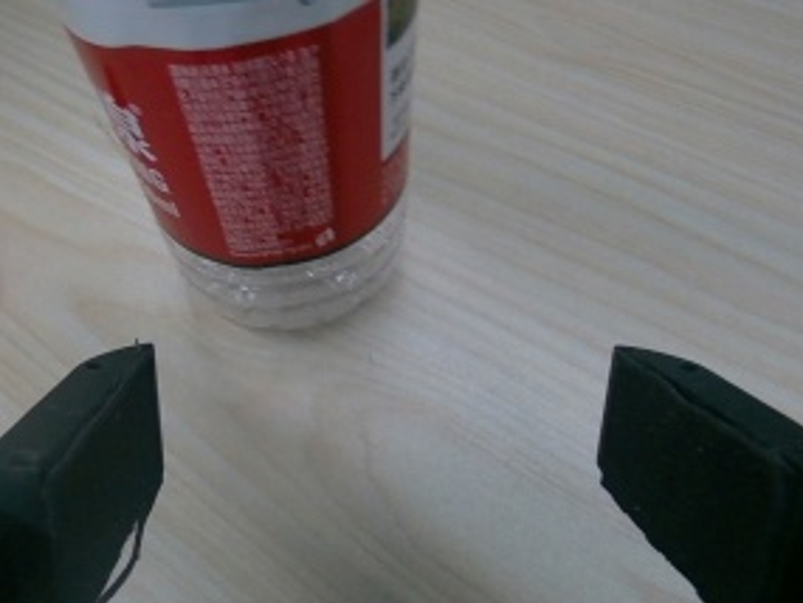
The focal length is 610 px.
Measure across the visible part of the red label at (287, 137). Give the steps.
Actual size ≈ 4.7 cm
Edge pixels: (130, 156), (382, 126)
Size in pixels = √((382 - 130)² + (156 - 126)²) = 254 px
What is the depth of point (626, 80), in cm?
21.2
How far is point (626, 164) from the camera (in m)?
0.19
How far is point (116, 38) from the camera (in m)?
0.09
